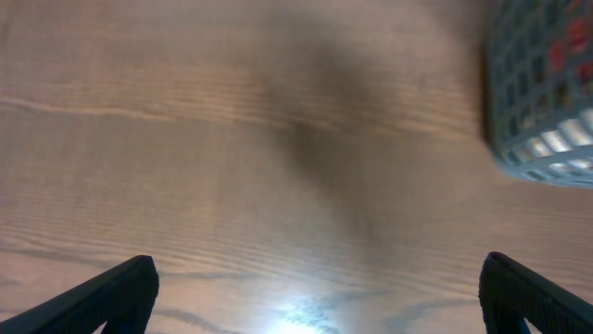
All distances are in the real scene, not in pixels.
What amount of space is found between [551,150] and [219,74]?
374 millimetres

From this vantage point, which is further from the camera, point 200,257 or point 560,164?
point 200,257

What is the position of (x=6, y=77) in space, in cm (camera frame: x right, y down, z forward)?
(-42.6, -13.1, 43.5)

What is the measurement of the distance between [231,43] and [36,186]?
0.322 meters

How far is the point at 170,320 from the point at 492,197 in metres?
0.398

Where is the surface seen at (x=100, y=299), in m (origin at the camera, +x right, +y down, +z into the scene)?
(-0.047, 0.031, 0.071)

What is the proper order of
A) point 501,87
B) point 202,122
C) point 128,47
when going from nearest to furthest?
point 501,87
point 202,122
point 128,47

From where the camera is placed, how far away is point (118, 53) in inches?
16.92

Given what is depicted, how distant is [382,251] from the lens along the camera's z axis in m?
0.343

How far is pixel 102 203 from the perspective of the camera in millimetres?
381

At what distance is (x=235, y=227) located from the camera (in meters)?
0.361

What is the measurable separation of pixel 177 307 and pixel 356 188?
0.820 ft

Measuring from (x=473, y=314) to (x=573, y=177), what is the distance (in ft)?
0.558

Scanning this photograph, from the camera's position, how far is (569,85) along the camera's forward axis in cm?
21.1

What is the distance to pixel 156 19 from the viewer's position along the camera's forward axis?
0.438m

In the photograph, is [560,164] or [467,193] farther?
[467,193]

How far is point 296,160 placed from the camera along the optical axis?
1.228 ft

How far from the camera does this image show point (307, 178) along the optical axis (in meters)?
0.368

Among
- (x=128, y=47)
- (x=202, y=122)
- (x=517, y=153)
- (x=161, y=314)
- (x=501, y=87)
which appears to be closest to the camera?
(x=517, y=153)

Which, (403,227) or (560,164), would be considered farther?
(403,227)

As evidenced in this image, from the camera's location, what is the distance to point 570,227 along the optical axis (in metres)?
0.333

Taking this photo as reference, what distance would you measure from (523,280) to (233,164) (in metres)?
0.337

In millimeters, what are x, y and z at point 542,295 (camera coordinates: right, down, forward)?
(55, 29, 67)
